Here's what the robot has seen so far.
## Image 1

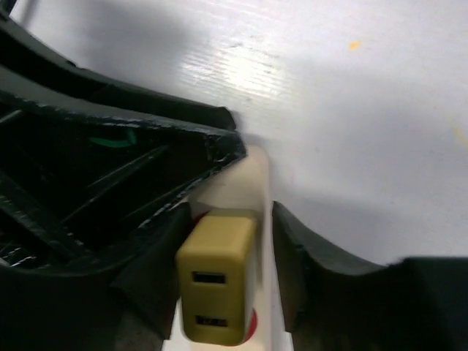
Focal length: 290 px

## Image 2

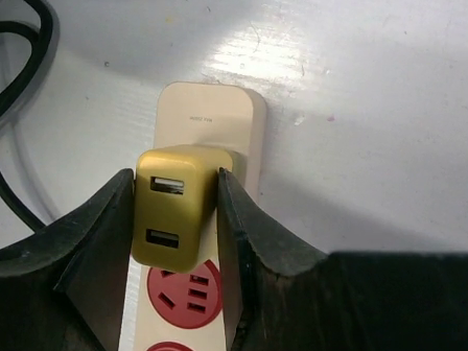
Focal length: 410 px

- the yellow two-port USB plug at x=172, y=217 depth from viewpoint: 13.2 cm
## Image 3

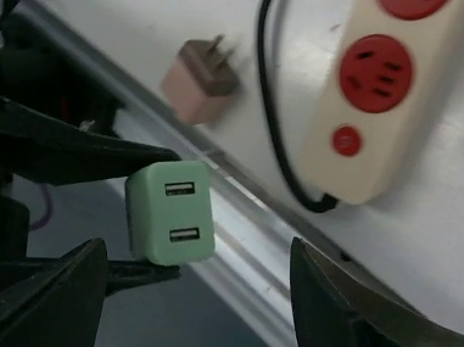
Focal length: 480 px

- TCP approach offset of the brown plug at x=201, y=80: 17.3 cm
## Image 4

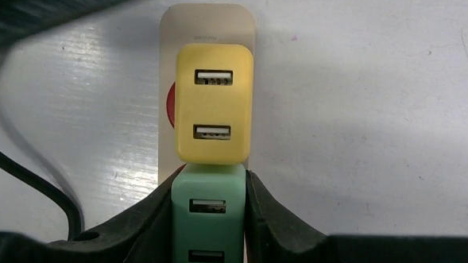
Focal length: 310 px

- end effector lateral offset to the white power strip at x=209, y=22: 0.3 cm left
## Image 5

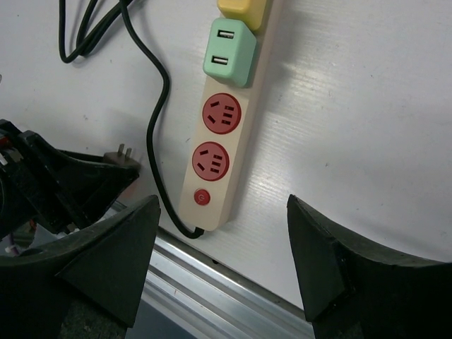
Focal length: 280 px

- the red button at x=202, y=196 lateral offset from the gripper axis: 2.3 cm left
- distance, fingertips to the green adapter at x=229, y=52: 10.9 cm
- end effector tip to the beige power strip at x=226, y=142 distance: 11.1 cm
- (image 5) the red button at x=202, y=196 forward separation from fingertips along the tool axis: 6.7 cm
